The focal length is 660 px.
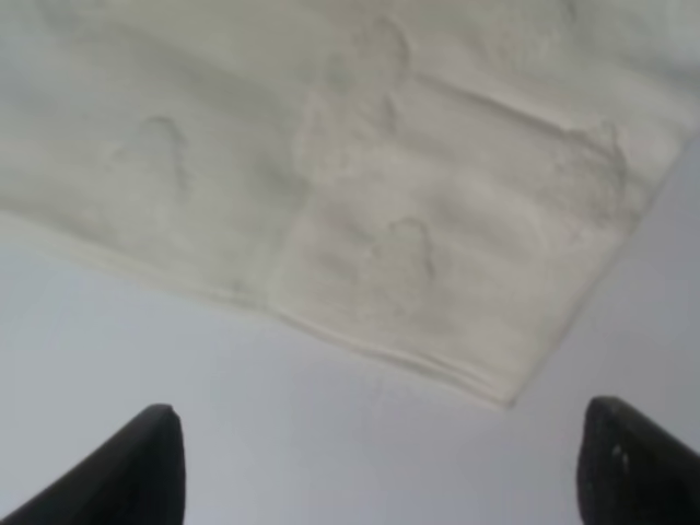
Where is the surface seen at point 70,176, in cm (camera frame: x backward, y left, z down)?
(-20.5, 8.5, -2.5)

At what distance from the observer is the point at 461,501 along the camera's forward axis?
27.0cm

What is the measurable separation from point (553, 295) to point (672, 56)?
0.088 m

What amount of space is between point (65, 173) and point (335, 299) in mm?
95

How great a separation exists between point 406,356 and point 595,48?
0.395ft

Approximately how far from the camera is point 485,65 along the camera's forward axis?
20.9 centimetres

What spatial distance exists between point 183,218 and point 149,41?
5.4 centimetres

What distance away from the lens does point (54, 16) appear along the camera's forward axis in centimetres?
19.0

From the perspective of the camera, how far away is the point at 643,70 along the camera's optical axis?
217 mm

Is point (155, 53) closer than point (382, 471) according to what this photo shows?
Yes

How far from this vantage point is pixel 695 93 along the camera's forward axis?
22.1 centimetres

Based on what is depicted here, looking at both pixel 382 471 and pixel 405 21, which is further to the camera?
pixel 382 471

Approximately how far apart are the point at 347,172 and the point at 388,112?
0.023 meters

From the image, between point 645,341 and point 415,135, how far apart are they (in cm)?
12.3

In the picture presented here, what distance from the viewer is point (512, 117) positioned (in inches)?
8.51

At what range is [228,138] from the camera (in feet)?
0.677

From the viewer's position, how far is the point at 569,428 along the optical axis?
0.264 metres

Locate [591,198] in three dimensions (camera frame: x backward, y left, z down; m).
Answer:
(-0.230, -0.083, -0.021)

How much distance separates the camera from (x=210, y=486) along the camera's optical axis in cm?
25.2

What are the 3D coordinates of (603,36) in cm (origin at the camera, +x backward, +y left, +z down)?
(-21.1, -8.0, -7.0)
